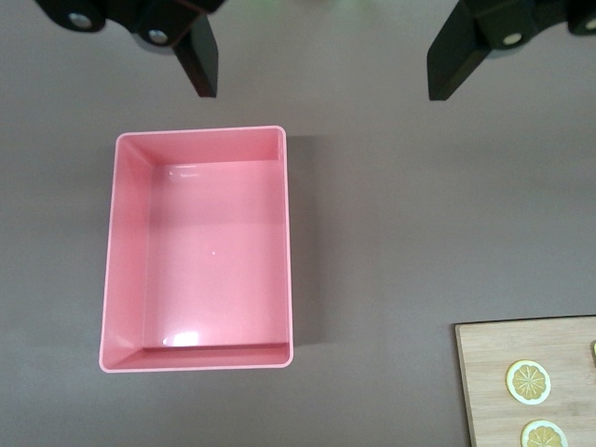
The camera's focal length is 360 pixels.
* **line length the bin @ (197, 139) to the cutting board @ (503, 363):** 55.0 cm
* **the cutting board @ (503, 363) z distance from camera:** 51.5 cm
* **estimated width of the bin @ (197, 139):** 25.6 cm
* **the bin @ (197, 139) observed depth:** 52.7 cm
